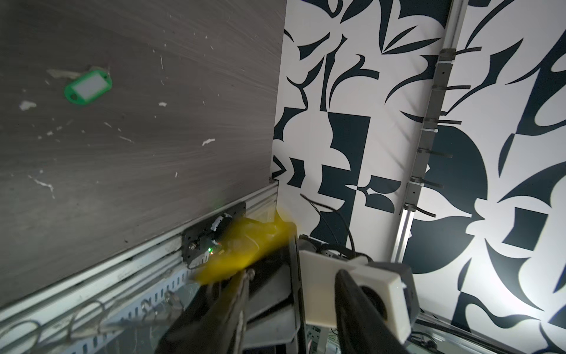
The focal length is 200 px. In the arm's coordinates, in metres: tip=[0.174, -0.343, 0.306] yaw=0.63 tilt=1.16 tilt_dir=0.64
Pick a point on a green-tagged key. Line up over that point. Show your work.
Green-tagged key: at (93, 84)
Spot straight below the gripper: (17, 170)
Offset right in the image ≈ 0.082 m
Offset up in the image ≈ 0.069 m
Image right, in the arm's axes = (cos(yaw), sin(yaw)) = (cos(0.63), sin(0.63)) = (0.808, 0.589)
Image up, in the arm's axes = (-sin(yaw), cos(yaw)) = (-0.589, 0.808)
Move = offset right · image right + offset up · image up = 0.082 · (0.808, 0.589) + 0.069 · (-0.589, 0.808) = (0.026, 0.104) m
New position = tip + move = (0.174, -0.343) + (0.026, 0.104) = (0.200, -0.239) m
Distance to move = √(0.026² + 0.104²) = 0.107 m
Lined up before the move (within 0.02 m)? 0.107 ≥ 0.02, so no
